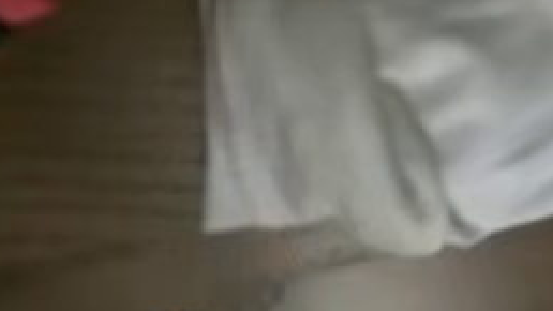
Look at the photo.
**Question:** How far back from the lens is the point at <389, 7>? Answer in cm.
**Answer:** 17.8 cm

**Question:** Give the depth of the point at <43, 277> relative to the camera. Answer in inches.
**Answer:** 8.2 in

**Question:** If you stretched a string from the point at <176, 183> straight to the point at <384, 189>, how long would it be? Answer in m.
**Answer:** 0.056 m

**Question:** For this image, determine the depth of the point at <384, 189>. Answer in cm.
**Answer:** 19.6 cm

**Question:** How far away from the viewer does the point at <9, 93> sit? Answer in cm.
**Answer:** 19.1 cm

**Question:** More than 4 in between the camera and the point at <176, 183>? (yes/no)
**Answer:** yes

